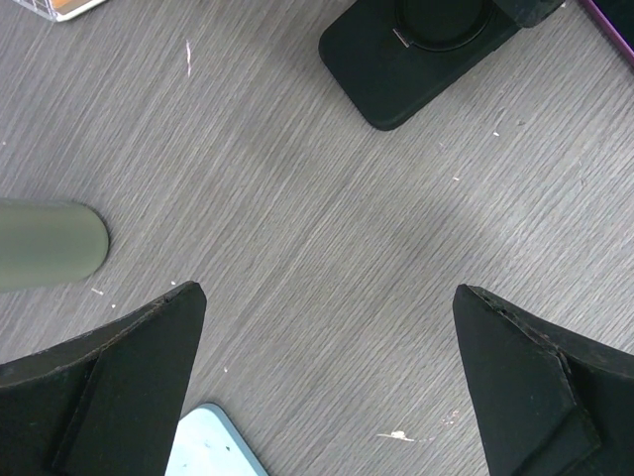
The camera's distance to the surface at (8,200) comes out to 27.7 cm.
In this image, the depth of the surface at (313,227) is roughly 28.4 cm.
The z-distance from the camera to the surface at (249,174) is 29.6 cm.
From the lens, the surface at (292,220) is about 28.8 cm away.
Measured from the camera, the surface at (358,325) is 27.8 cm away.
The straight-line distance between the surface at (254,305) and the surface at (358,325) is 7.4 cm.
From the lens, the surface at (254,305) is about 29.9 cm away.
